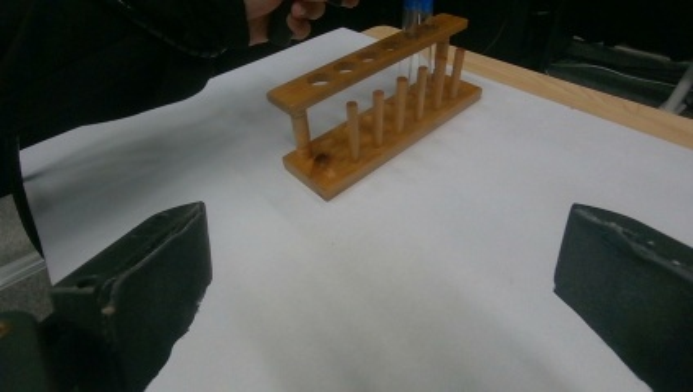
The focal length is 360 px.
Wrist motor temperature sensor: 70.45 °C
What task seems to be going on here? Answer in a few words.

Handling test tubes at a rack

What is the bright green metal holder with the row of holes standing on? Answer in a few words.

It's brown wood, on a white surface

Compute the depth difference, pixel (654, 48) minus the rack located at (380, 110). I need it in cm. Round it. Reply in plain English.

Depth difference is 137cm.

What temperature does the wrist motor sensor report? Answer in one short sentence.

The wrist motor sensor reports 70.45 °C.

From where the camera is, is pixel (348, 200) the more distant one compared to pixel (643, 332)?

yep

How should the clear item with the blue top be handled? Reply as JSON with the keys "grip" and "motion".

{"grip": "gentle, near the blue top", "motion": "lift straight up slowly until clear of the hole"}

how far between the rack located at (380, 110) and the blue-capped tube located at (417, 17)
I need it in cm. Round it. Reply in plain English.

They're about 11cm apart.

How far back is pixel (368, 87) relative to the blue-capped tube located at (417, 17), as seen by the camera? I need it in cm. Round it. Reply in plain English.

Around 12cm deeper.

